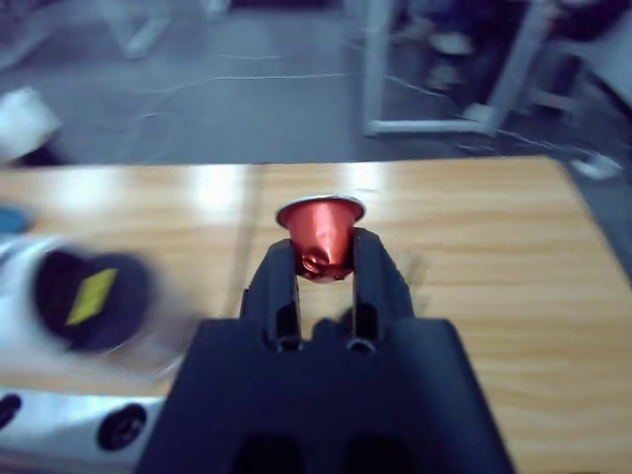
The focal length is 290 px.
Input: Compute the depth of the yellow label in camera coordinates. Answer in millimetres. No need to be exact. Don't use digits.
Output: Two hundred sixty-four millimetres
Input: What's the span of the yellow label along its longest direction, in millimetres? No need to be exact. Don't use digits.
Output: Forty-nine millimetres
